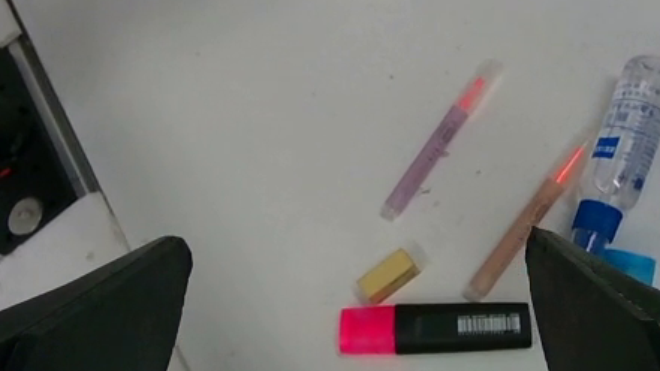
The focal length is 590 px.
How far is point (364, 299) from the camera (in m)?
0.348
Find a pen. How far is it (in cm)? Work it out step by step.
Position in the image: (475, 90)
Endpoints: (385, 217), (497, 61)
Apparent size = √((497 − 385)² + (217 − 61)²) = 192 px
True size ≈ 12.5 cm
Depth = focal length × true size / apparent size = 590 × 12.5 / 192 = 38.4 cm
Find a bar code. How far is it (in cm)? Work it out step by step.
Position in the image: (496, 323)
Endpoints: (458, 324), (520, 324)
Apparent size = 520 − 458 = 62 px
True size ≈ 3.2 cm
Depth = focal length × true size / apparent size = 590 × 3.2 / 62 = 30.5 cm
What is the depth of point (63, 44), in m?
0.512
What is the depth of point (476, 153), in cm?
36.4
